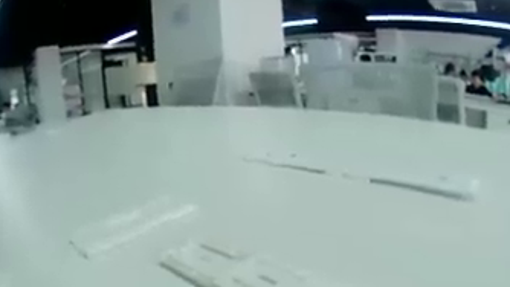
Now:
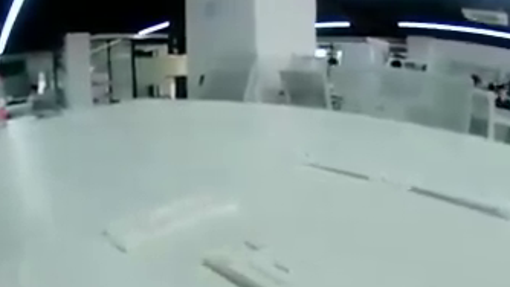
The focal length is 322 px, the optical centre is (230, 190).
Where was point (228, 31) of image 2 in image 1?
[195, 36]
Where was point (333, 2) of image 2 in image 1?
[299, 0]
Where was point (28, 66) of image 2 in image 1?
out of view
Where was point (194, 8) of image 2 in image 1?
[161, 15]
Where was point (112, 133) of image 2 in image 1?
[82, 145]
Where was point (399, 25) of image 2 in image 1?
[367, 19]
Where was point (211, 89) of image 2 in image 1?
[181, 95]
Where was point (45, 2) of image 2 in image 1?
[13, 17]
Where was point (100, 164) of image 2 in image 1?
[69, 175]
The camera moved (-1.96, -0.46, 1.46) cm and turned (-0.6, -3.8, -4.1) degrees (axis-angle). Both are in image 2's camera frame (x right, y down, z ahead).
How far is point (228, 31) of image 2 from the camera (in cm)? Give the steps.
In image 1: (195, 36)
Lens distortion: too large to triangulate
Depth ≈ 271.2 cm
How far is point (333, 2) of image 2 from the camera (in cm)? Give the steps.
In image 1: (299, 0)
Lens distortion: too large to triangulate
Depth ≈ 450.7 cm
